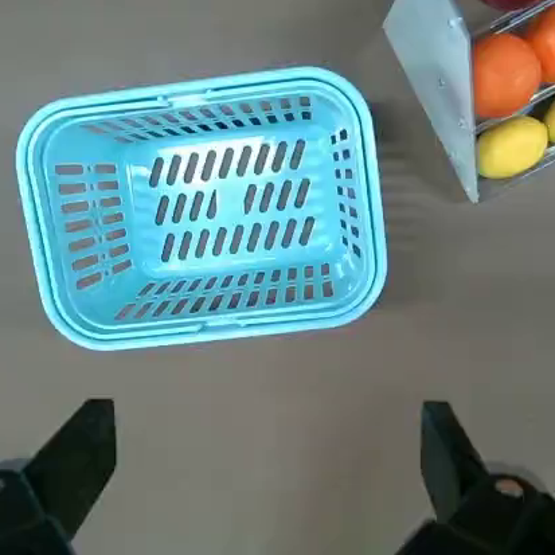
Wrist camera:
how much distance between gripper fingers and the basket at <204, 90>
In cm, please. I'd put it at 35.7 cm.
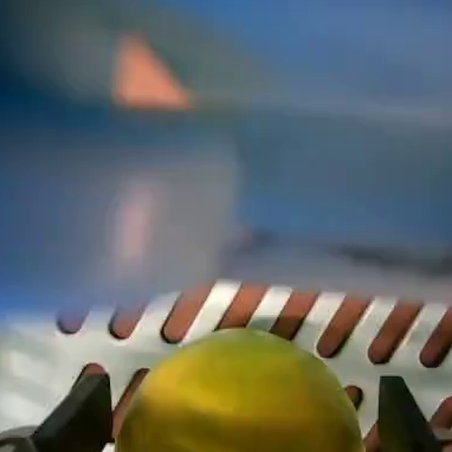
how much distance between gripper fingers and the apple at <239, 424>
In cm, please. I'd put it at 3.1 cm.
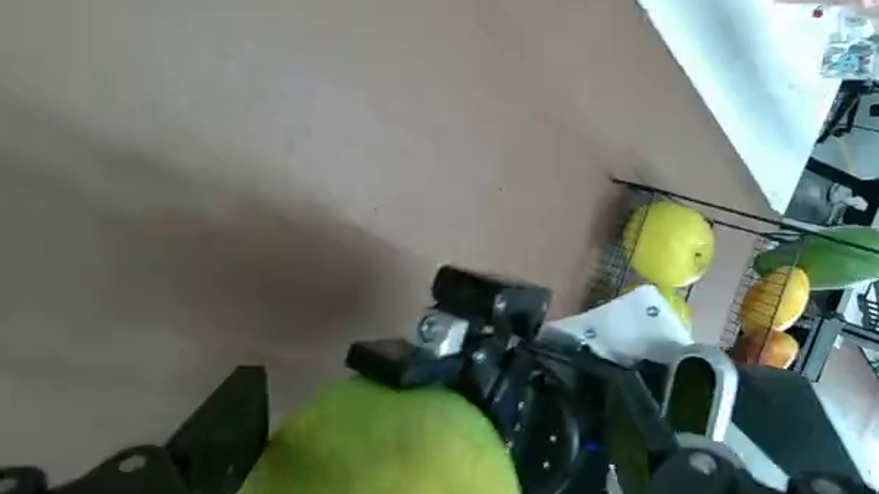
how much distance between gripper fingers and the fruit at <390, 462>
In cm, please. I'd put it at 2.8 cm.
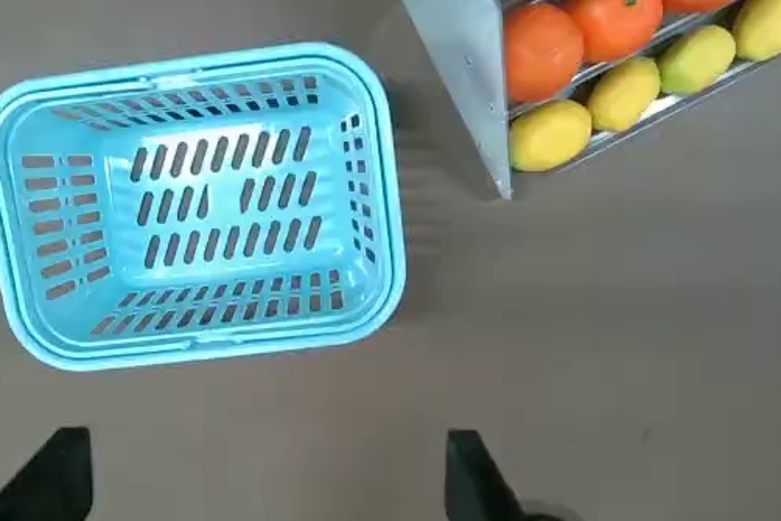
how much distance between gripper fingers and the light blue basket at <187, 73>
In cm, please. I'd put it at 36.0 cm.
